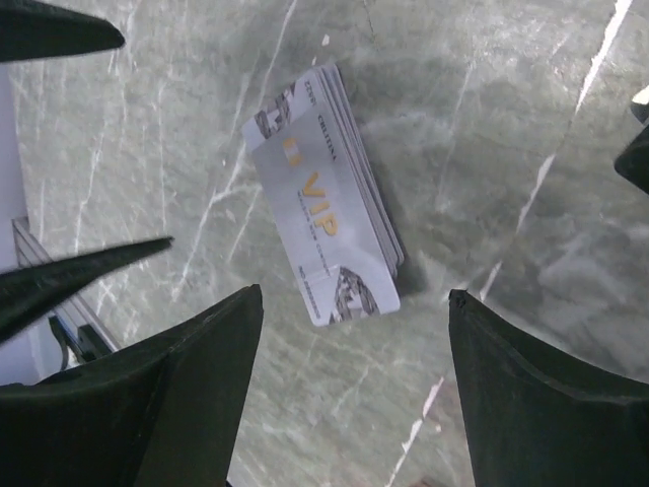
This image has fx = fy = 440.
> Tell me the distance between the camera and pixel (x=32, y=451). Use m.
In this image, the depth of pixel (x=32, y=451) is roughly 0.056m.
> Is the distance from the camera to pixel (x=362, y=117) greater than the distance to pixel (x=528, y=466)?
Yes
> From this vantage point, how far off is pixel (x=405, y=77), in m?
The distance from the camera to pixel (x=405, y=77) is 0.156m.
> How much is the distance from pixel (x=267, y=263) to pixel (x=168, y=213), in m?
The actual distance between pixel (x=267, y=263) and pixel (x=168, y=213) is close to 0.100m.
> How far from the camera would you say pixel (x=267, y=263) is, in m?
The estimated depth of pixel (x=267, y=263) from the camera is 0.241m.
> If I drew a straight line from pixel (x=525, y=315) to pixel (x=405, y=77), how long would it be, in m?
The distance from pixel (x=525, y=315) to pixel (x=405, y=77) is 0.094m.
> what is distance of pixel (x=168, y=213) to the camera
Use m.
The scene depth at pixel (x=168, y=213) is 0.303m.
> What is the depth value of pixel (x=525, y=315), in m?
The camera is separated from pixel (x=525, y=315) by 0.144m.
